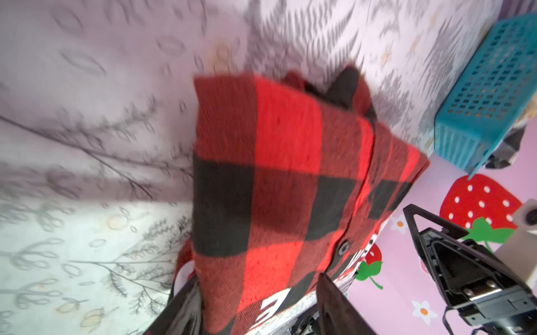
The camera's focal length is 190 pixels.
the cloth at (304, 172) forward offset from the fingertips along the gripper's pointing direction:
1.0 in
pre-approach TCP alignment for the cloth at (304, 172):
right by 0.9 in, up by 1.8 in
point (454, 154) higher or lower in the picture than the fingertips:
higher
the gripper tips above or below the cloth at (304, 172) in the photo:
below
